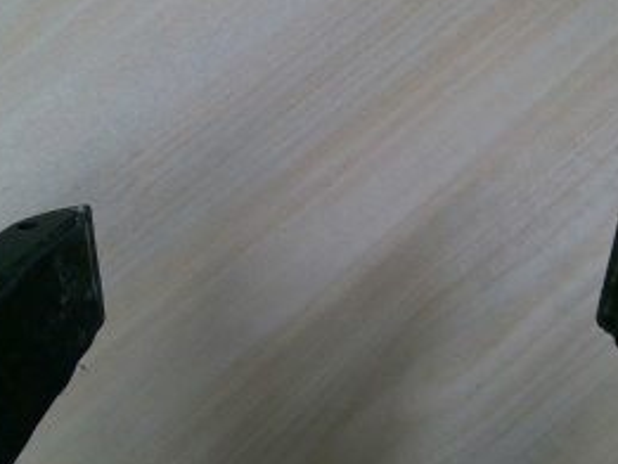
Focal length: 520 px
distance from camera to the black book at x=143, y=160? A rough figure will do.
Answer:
not found
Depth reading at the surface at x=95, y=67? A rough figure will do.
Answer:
13 cm
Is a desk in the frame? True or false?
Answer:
true
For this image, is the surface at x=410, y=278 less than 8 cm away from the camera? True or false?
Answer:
false
